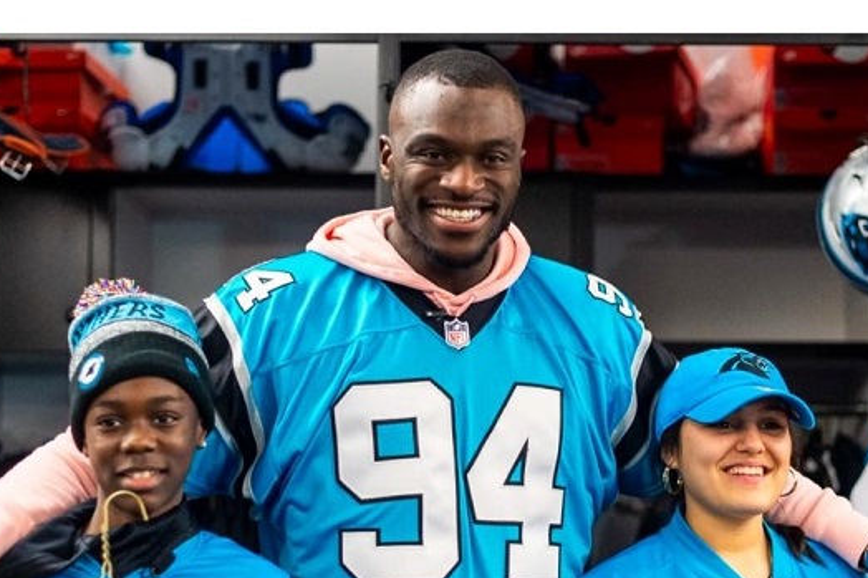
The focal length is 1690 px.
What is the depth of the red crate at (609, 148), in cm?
359.4
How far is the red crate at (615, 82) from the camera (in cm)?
360.0
